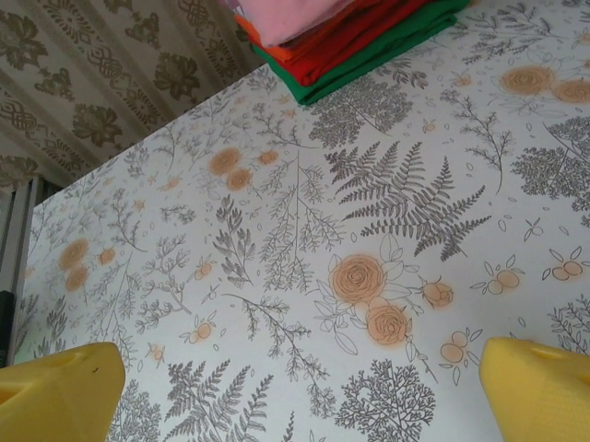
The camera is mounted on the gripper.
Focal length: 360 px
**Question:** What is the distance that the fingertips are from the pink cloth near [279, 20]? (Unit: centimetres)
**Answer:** 30.3 centimetres

